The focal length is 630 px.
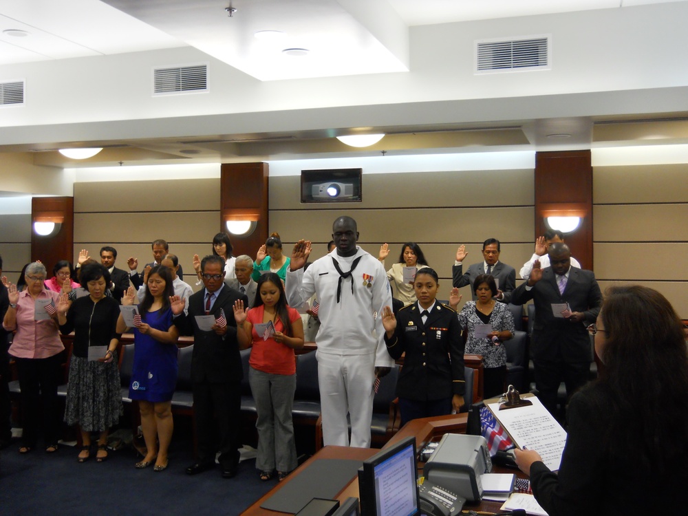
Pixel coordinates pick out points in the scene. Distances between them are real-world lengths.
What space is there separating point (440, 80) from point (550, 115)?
107cm

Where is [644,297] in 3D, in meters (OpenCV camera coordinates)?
(0.73, 0.10, 1.52)

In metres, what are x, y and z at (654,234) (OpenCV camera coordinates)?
(3.52, -0.26, 7.12)

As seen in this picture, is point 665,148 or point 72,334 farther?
point 665,148

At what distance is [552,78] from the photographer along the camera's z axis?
5.50 m

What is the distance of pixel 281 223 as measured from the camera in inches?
330

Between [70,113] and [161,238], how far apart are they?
247 centimetres

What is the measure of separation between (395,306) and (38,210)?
5.95 meters

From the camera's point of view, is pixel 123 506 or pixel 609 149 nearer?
pixel 123 506

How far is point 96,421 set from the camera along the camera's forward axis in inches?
189

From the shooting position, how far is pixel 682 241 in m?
7.02

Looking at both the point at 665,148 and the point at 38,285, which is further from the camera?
the point at 665,148

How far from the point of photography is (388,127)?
577 cm

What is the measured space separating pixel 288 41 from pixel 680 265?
5.07 m

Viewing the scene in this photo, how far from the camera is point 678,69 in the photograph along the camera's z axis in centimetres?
527

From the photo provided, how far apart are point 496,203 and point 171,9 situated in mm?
4760

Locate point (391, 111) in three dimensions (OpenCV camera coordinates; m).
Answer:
(0.43, -1.33, 5.67)

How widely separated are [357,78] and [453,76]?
2.98 feet

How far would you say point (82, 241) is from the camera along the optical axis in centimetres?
924

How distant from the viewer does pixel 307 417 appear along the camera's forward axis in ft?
15.1

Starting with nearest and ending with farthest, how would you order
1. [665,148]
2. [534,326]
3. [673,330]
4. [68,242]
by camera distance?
[673,330] < [534,326] < [665,148] < [68,242]

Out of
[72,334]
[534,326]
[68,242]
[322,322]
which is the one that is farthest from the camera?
[68,242]

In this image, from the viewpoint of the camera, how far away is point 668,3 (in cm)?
525
